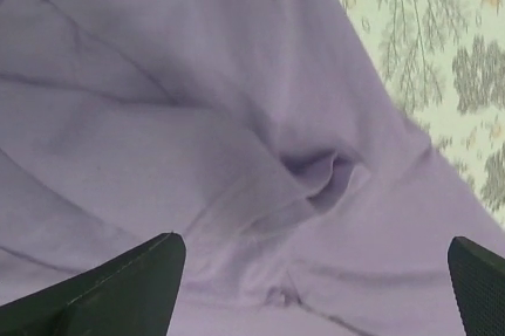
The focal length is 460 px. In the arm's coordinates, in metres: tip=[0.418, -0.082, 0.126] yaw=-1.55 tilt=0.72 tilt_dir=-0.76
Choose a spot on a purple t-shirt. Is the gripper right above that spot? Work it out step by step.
Purple t-shirt: at (176, 79)
Going straight down, the gripper lands at: (202, 154)
Offset right in the image: about -0.009 m
Offset up in the image: about 0.039 m
Image right, in the arm's axes = (cos(yaw), sin(yaw)) = (cos(-1.55), sin(-1.55)) = (0.021, -1.000)
Image up, in the arm's axes = (-sin(yaw), cos(yaw)) = (1.000, 0.021)
Move = offset right * image right + offset up * image up = -0.009 * (0.021, -1.000) + 0.039 * (1.000, 0.021) = (0.039, 0.010) m
Target = tip + move = (0.418, -0.082) + (0.039, 0.010) = (0.457, -0.072) m
Distance to move = sqrt(0.039^2 + 0.010^2) = 0.040 m
Lined up (within 0.02 m)? 0.040 >= 0.02, so no
